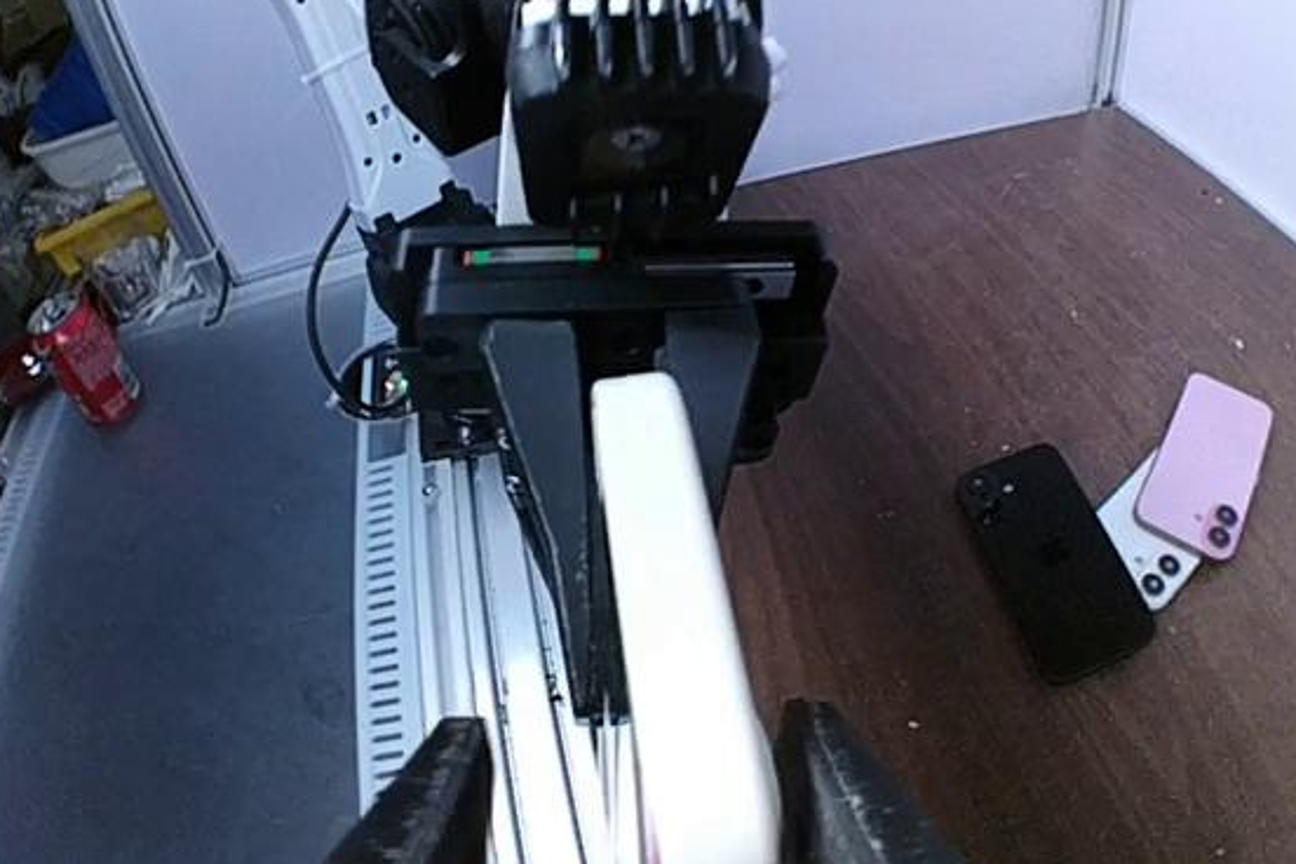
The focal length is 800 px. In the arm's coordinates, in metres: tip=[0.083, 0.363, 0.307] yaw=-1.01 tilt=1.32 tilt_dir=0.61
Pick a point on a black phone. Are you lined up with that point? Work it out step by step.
Black phone: pixel (1055, 562)
Where the gripper would land, going straight down: (632, 747)
Gap right in the image ≈ 0.194 m
Gap up in the image ≈ 0.181 m
Image right, in the arm's axes = (cos(yaw), sin(yaw)) = (cos(-1.01), sin(-1.01)) = (0.532, -0.847)
Image up, in the arm's axes = (-sin(yaw), cos(yaw)) = (0.847, 0.532)
Move = gap right × image right + gap up × image up = 0.194 × (0.532, -0.847) + 0.181 × (0.847, 0.532) = (0.257, -0.068) m
Target = tip + move = (0.083, 0.363) + (0.257, -0.068) = (0.340, 0.295) m
Length of the move = √(0.257² + (-0.068)²) = 0.266 m
Lined up (within 0.02 m)? 0.266 ≥ 0.02, so no
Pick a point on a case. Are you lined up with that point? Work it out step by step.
Case: pixel (665, 653)
Where the gripper would land, going straight down: (632, 747)
Gap right in the image ≈ 0.008 m
Gap up in the image ≈ 0.001 m
Image right, in the arm's axes = (cos(yaw), sin(yaw)) = (cos(-1.01), sin(-1.01)) = (0.532, -0.847)
Image up, in the arm's axes = (-sin(yaw), cos(yaw)) = (0.847, 0.532)
Move = gap right × image right + gap up × image up = 0.008 × (0.532, -0.847) + 0.001 × (0.847, 0.532) = (0.005, -0.006) m
Target = tip + move = (0.083, 0.363) + (0.005, -0.006) = (0.088, 0.357) m
Length of the move = √(0.005² + (-0.006)²) = 0.008 m
Lined up (within 0.02 m)? 0.008 < 0.02, so yes
